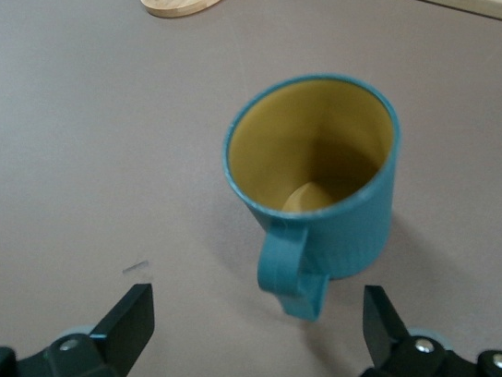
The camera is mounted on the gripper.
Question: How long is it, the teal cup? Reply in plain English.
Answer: Around 116 mm, longest side.

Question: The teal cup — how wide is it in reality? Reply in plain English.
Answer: 65 mm, roughly.

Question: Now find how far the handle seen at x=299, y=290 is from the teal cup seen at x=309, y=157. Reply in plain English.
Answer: Around 96 mm, point to point.

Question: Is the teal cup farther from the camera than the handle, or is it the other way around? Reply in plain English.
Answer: The teal cup is further.

